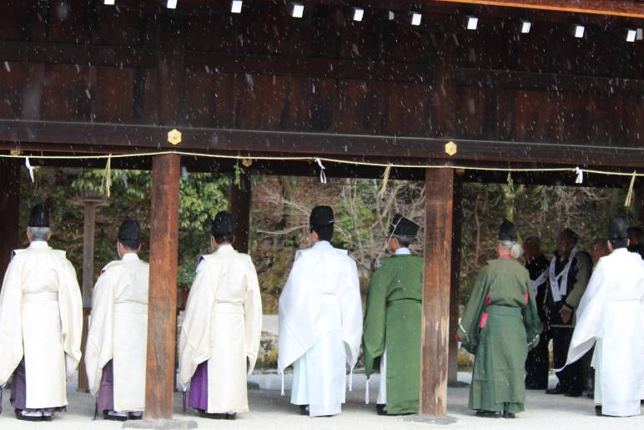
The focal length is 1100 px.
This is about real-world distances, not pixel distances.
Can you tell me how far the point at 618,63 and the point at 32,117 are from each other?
4.97 metres

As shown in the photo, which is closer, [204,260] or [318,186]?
[204,260]

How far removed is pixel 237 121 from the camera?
28.7ft

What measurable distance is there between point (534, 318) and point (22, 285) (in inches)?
181

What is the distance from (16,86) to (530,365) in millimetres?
6867

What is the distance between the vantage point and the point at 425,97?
913cm

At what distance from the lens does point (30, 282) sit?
9.08 meters

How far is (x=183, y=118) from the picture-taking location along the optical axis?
861 centimetres

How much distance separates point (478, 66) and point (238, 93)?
2.04 metres

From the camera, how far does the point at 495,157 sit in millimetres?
9245

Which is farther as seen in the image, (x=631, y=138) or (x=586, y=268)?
(x=586, y=268)

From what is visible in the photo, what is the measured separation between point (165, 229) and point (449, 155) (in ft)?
7.90

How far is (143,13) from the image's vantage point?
28.0 feet

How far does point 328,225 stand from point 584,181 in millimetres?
3517

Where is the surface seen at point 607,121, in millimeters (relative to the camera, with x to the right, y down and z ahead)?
(2460, -804, 9543)

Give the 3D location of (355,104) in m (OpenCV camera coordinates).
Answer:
(0.27, -0.89, 8.97)

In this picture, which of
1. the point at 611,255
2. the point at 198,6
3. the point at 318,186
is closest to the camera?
the point at 198,6

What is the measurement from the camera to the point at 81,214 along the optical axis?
74.3 ft

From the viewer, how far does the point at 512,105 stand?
30.6ft

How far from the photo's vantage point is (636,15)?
337 inches

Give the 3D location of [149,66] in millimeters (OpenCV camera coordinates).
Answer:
(-1337, -1152, 8571)

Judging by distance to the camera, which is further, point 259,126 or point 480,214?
point 480,214

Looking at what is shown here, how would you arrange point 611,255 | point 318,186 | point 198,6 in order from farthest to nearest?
point 318,186, point 611,255, point 198,6
